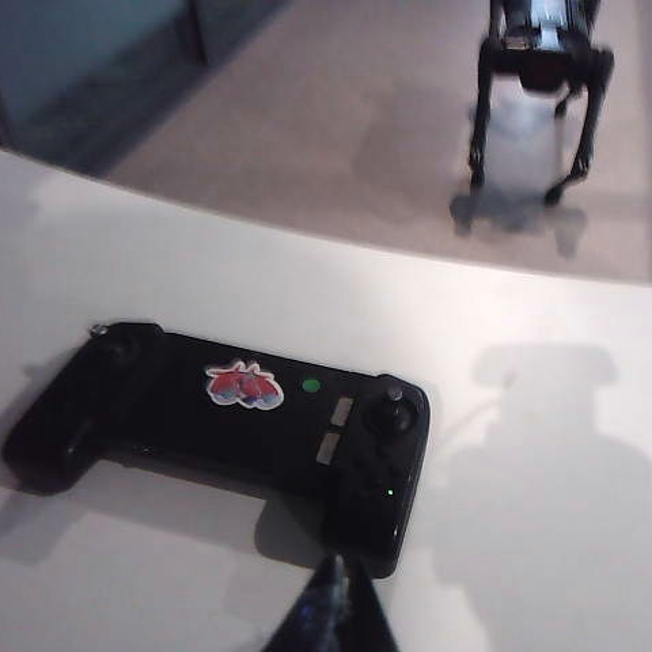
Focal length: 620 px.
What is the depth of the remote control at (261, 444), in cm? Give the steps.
Actual size: about 21.1 cm
Opposite edges: (45, 390), (416, 484)
Size in pixels = sqrt((416 - 45)^2 + (484 - 390)^2) = 383 px
Depth = focal length * actual size / size in pixels = 620 * 21.1 / 383 = 34.2 cm
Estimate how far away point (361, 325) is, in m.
0.44
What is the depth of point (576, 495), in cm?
35.3
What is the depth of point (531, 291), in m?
0.47
